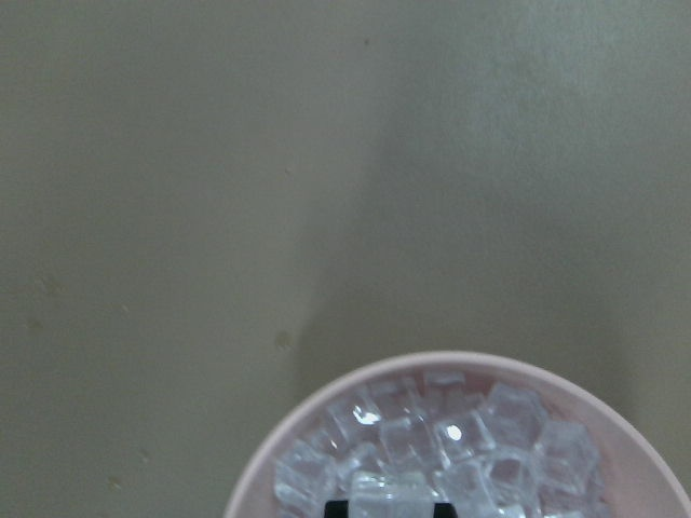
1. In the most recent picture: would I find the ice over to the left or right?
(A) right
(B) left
A
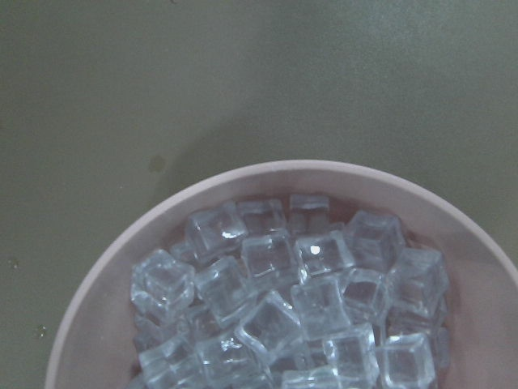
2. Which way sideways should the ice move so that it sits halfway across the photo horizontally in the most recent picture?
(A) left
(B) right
A
